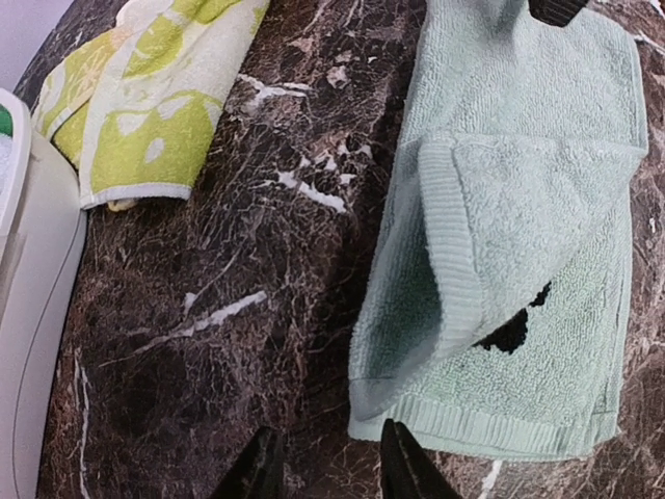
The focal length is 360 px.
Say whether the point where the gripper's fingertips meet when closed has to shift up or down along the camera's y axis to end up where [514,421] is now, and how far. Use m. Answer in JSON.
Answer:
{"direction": "down", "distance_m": 0.018}

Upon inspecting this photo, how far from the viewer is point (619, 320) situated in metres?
0.12

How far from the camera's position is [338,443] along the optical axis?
145mm

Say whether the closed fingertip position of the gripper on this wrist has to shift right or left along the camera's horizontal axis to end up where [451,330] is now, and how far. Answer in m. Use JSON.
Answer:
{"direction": "right", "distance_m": 0.031}

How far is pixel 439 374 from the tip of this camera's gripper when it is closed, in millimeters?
59

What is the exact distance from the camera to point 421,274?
0.399 feet

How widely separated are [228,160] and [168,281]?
7.2 centimetres

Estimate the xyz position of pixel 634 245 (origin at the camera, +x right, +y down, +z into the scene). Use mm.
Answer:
(160, -3, 135)

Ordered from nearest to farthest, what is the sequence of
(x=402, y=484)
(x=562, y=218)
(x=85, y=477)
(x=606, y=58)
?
(x=402, y=484) < (x=562, y=218) < (x=606, y=58) < (x=85, y=477)

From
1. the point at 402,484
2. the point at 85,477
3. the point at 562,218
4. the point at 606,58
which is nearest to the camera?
the point at 402,484

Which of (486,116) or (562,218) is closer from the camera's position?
(562,218)

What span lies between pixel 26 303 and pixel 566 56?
0.31m

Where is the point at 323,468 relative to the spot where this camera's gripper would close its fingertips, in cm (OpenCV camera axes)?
(-0.2, 4.6, 5.2)

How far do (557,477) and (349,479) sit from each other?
102 millimetres

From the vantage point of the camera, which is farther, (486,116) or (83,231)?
(83,231)

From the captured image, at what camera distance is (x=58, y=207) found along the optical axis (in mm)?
155

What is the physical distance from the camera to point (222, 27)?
7.09 inches

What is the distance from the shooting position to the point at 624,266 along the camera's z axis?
0.419 ft

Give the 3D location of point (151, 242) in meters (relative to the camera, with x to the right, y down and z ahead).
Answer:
(-0.096, -0.004, 0.183)

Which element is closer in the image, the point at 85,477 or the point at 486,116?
the point at 486,116

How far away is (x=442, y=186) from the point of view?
115mm

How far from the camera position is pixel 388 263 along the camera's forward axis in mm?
127

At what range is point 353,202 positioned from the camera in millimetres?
166

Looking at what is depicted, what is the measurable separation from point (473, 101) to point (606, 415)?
0.16 metres

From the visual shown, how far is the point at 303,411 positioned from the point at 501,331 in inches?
3.64

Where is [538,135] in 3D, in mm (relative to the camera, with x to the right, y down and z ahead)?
(99, -53, 138)

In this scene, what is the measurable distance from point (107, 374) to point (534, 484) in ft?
0.77
